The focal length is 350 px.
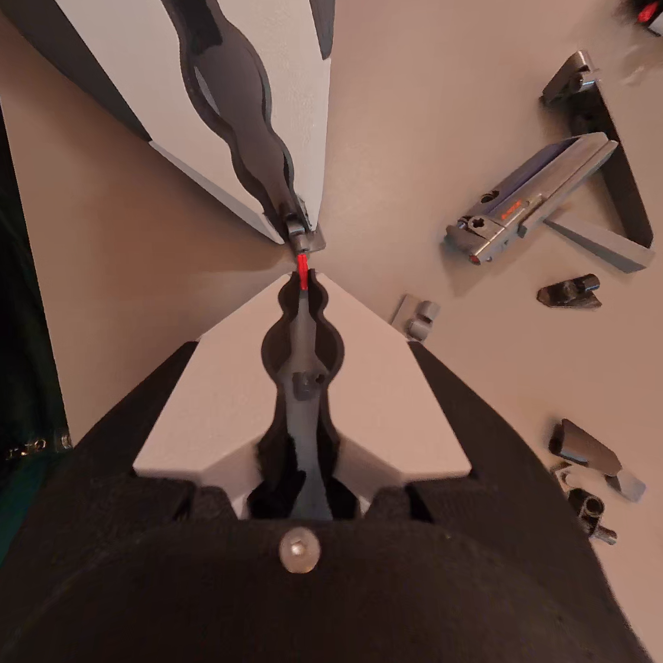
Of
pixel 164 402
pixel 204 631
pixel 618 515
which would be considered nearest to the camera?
pixel 204 631

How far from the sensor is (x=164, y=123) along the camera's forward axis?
104mm

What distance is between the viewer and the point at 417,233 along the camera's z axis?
6.32 inches

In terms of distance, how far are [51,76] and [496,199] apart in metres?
0.23

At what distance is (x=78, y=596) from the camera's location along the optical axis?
0.04 m

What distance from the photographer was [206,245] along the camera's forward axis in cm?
15.7

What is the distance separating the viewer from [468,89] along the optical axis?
16.9 centimetres

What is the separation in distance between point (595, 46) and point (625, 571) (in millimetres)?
231

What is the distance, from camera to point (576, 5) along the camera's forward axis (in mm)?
174

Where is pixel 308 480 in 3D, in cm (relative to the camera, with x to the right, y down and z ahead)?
(-1.1, 6.0, 14.8)

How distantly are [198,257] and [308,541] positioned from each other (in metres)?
0.14

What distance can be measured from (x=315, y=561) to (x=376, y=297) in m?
0.12

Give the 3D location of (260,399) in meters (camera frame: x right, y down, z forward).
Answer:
(-0.016, 0.015, 0.078)

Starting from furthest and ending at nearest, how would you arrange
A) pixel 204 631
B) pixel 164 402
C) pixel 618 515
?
pixel 618 515 → pixel 164 402 → pixel 204 631

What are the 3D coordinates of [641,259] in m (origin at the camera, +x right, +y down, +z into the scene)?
(0.125, -0.031, 0.152)

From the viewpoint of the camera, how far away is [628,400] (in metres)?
0.15

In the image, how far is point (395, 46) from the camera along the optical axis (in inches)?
6.69

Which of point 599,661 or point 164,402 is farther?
point 164,402

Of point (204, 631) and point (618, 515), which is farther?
point (618, 515)

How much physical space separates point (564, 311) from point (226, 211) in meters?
0.16

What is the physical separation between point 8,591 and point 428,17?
252mm

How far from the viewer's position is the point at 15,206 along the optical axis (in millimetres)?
190
